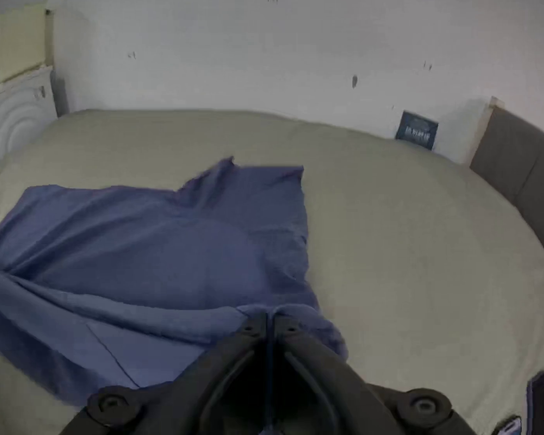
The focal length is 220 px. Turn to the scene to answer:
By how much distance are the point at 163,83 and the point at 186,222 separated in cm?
86.4

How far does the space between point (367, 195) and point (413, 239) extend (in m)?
0.12

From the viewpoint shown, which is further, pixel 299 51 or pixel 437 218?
pixel 299 51

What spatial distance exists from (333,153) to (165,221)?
16.86 inches

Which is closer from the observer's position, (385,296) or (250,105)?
(385,296)

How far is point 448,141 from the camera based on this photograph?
0.72 metres

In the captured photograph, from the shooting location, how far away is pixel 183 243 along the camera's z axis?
0.24 meters

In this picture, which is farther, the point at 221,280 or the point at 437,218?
the point at 437,218

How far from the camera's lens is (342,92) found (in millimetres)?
716

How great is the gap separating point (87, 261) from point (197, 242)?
0.492 feet

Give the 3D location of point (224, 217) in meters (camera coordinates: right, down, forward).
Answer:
(-0.061, 0.000, 0.282)

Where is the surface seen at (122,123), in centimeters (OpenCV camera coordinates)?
(-55.1, -34.8, 64.8)

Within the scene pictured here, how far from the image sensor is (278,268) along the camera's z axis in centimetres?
22.9

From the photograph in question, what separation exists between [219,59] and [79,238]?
796 mm

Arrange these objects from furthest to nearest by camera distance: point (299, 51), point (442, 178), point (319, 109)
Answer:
point (319, 109) > point (299, 51) > point (442, 178)

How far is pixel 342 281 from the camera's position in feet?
0.79

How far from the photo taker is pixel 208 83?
767 mm

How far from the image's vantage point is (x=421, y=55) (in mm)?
546

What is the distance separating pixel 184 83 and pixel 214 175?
0.71 meters

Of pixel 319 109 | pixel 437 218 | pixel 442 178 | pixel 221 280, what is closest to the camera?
pixel 221 280

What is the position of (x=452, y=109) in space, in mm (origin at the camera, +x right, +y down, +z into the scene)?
(737, -443, 633)

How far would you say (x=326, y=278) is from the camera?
0.795ft

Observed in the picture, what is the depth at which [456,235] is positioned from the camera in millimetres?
315
